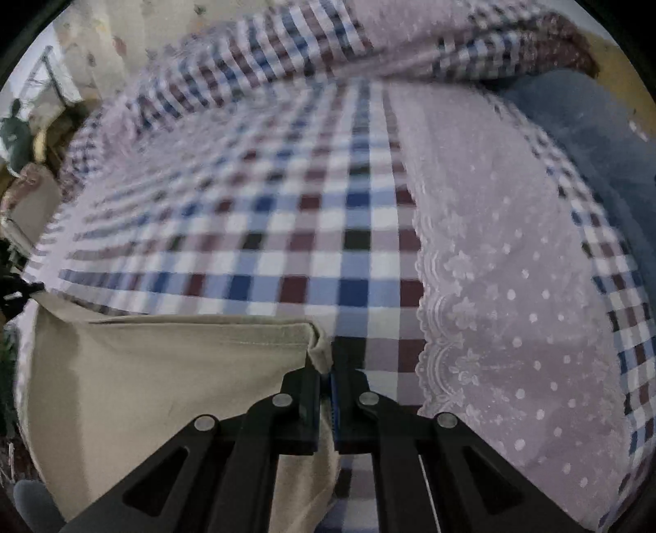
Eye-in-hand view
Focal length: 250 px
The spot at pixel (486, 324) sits 0.177 m from the camera.
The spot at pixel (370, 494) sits 0.127 m from the camera.
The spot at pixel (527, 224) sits 0.211 m from the camera.
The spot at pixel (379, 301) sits 0.202 m from the camera.
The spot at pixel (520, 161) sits 0.258 m from the camera.
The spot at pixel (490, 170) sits 0.252 m from the camera.
